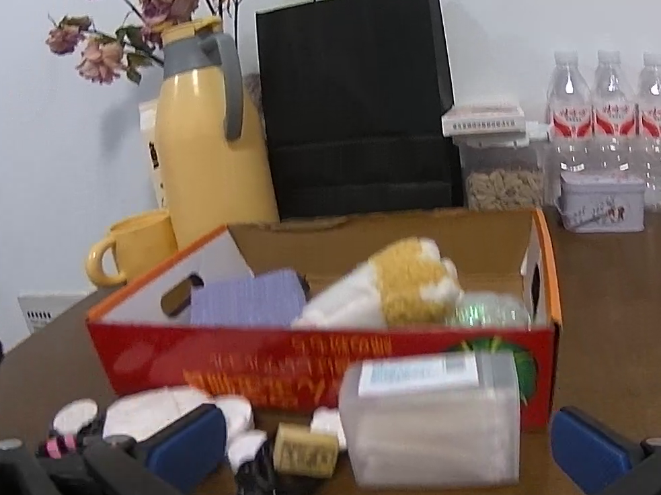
The white plastic container at pixel <424, 420> has a width of 8.3 cm.
The red cardboard box is at a depth of 31.1 cm.
